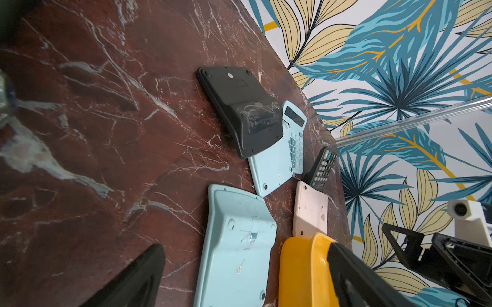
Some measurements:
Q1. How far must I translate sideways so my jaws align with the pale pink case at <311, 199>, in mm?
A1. 158 mm to the right

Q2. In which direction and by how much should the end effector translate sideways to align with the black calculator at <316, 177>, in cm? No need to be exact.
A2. 18 cm to the right

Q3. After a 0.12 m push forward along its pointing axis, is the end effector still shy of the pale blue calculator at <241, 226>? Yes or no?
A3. No

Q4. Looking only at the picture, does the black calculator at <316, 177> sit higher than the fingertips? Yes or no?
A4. Yes

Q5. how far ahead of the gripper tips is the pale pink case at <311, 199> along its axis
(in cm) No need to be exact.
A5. ~26 cm

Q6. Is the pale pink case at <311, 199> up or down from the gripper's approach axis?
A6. Down

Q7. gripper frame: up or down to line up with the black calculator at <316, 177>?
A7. Down

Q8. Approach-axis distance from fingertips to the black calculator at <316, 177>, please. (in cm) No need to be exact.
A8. ~31 cm

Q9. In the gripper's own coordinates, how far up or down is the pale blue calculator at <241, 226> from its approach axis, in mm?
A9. 82 mm down

